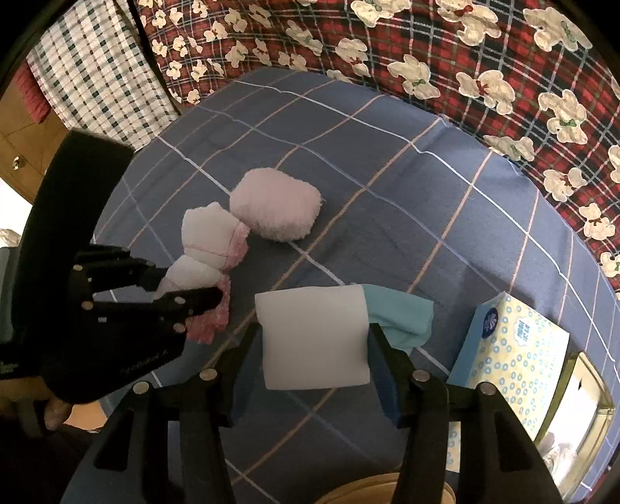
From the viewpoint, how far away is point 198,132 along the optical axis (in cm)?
28.4

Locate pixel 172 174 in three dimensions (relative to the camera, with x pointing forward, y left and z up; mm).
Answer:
(257, 185, 122)

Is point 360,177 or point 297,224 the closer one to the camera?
point 297,224

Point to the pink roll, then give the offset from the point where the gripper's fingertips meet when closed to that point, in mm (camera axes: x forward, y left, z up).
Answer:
(277, 209), offset (48, 28, 80)

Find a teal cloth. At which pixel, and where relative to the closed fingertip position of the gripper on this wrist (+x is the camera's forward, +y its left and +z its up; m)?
[403,314], offset (0.032, -0.065, 0.002)

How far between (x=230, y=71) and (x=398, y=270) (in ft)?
2.029

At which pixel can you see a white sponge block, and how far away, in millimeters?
(310,318), 115 millimeters

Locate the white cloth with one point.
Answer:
[209,237]

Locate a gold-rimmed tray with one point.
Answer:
[585, 407]

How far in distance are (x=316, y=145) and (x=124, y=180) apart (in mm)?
309

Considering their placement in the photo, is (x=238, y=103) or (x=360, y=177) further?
(x=238, y=103)

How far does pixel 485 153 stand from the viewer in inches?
8.83

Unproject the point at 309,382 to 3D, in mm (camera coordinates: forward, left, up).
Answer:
(109, 1, -58)

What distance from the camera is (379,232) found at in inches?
7.94

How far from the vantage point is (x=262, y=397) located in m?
0.165

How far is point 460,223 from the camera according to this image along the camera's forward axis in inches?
7.81

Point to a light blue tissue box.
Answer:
(512, 349)

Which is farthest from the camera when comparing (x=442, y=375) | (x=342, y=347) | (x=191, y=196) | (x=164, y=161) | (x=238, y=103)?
(x=238, y=103)

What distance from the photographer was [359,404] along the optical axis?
0.157 metres

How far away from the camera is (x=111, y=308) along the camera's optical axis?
83 millimetres

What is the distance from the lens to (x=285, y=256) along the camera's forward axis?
0.663 ft

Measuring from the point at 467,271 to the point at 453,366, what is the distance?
0.085m

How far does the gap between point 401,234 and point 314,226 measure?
0.258 feet
